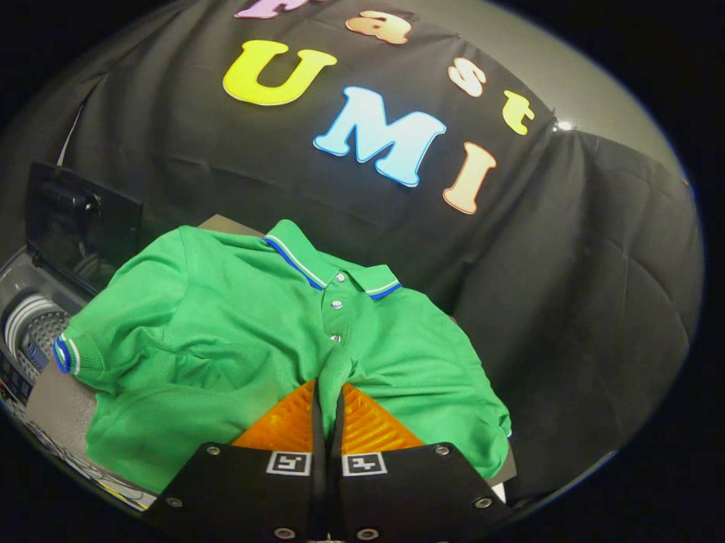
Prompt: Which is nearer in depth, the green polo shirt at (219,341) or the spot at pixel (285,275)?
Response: the green polo shirt at (219,341)

